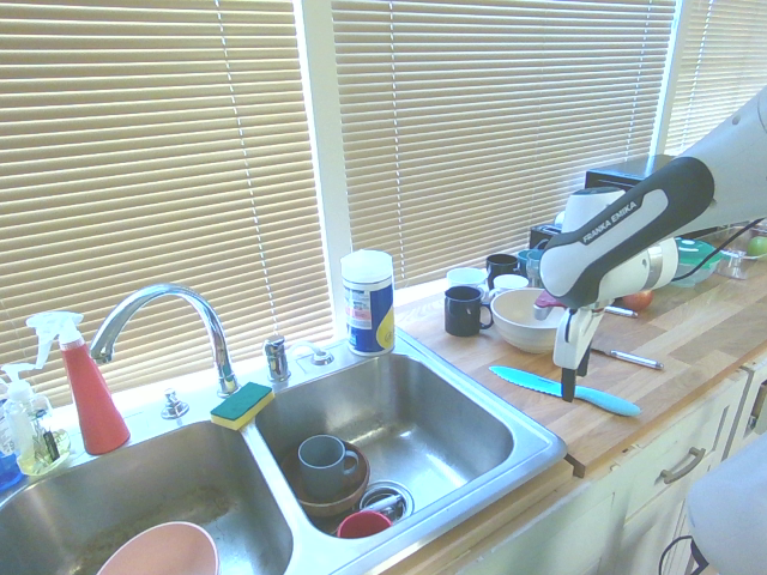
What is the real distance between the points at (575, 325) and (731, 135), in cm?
33.3
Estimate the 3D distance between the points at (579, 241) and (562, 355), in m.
0.21
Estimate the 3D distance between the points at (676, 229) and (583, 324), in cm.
25.5
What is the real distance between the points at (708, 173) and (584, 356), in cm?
47.0
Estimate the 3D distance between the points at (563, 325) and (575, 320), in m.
0.02
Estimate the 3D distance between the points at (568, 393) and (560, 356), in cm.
11.1
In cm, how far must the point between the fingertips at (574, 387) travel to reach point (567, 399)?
4.8
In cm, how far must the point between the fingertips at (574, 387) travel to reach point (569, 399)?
4.9
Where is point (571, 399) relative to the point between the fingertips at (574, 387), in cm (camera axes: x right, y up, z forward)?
-2.3, -1.1, -4.2
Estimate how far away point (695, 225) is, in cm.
46.6
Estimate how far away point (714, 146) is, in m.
0.44
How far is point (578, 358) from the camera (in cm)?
71.5
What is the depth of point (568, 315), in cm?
69.3
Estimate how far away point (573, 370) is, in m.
0.76
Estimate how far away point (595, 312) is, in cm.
74.2
